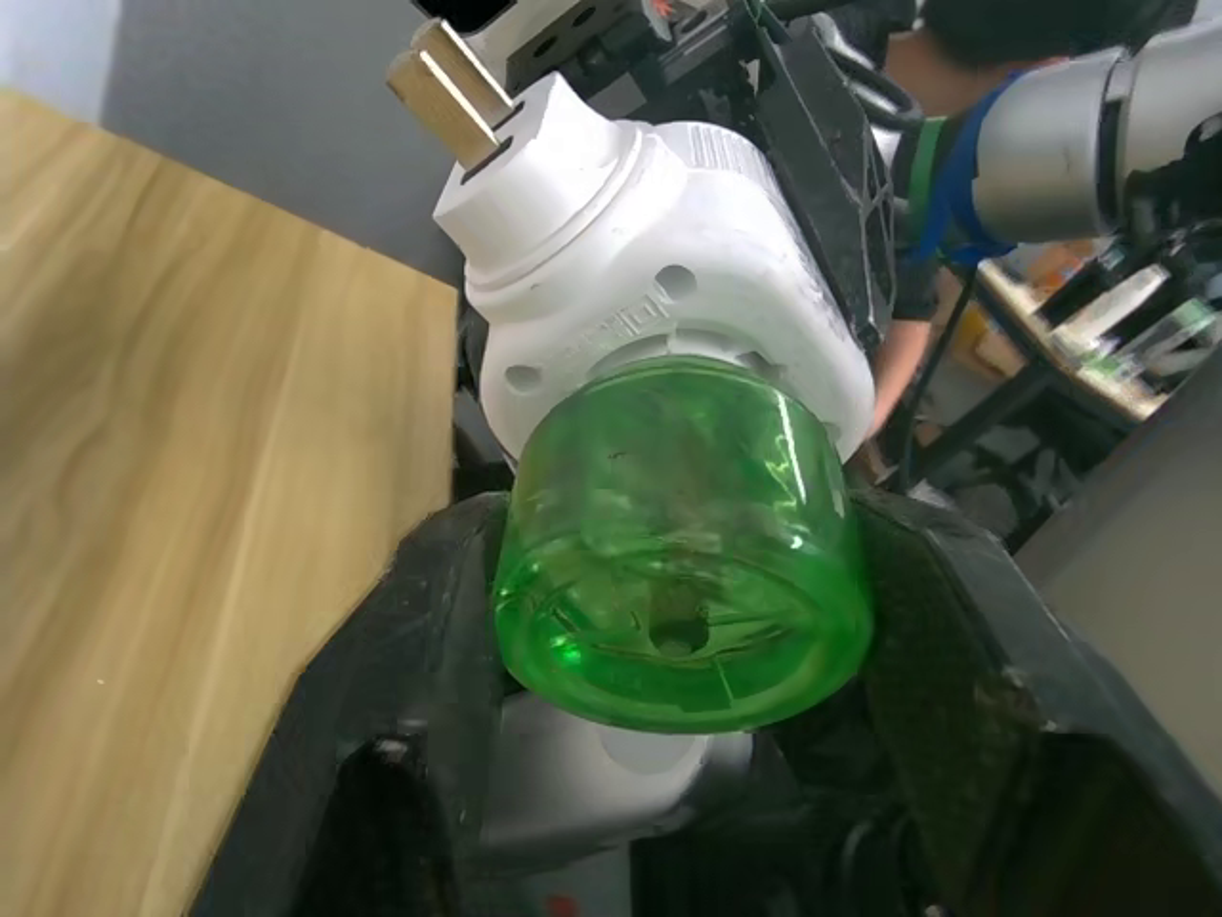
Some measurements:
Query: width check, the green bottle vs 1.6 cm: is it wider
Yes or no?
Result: Yes.
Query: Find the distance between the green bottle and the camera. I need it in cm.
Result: 7.9 cm.
